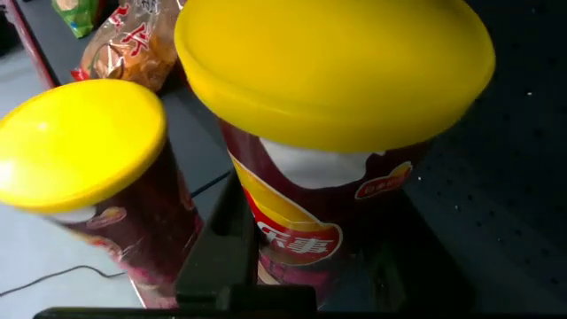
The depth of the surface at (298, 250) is 8 cm.
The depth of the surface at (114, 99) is 12 cm.
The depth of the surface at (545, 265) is 28 cm.
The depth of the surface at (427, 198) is 35 cm.
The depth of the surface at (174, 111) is 44 cm.
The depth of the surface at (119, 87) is 13 cm.
